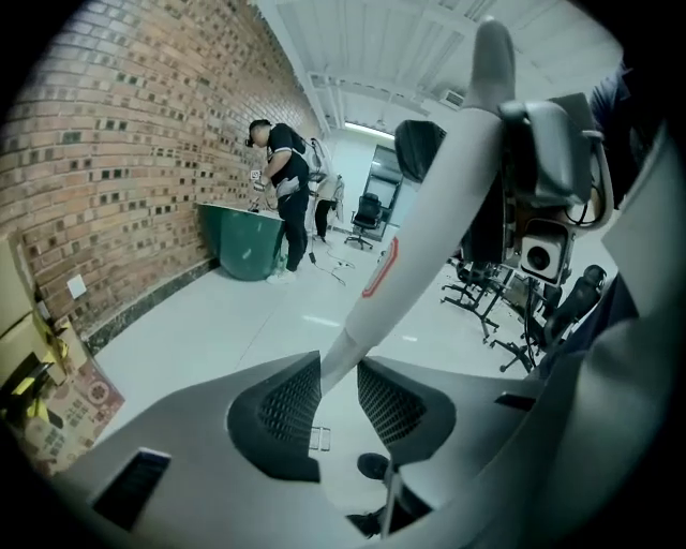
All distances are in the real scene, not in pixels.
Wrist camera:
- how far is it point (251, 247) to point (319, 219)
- about 220 centimetres
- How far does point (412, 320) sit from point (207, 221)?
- about 184 centimetres
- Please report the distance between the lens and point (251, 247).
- about 109 centimetres
